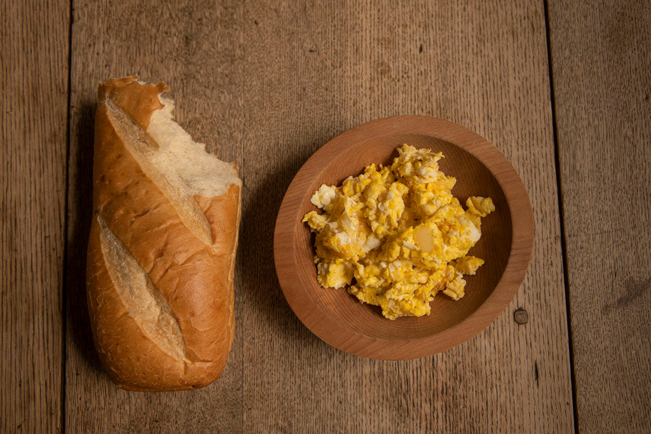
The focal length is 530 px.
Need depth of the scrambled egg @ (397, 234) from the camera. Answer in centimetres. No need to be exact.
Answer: It's roughly 33 cm from the lens.
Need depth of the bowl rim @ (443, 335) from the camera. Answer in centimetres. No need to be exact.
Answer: It's roughly 33 cm from the lens.
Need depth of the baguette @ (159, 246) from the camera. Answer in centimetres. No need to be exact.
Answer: It's roughly 33 cm from the lens.
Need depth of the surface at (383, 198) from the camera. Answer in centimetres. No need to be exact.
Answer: It's roughly 34 cm from the lens.
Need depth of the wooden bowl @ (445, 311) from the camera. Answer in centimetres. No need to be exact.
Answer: It's roughly 35 cm from the lens.
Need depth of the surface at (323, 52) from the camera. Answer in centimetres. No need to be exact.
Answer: It's roughly 40 cm from the lens.
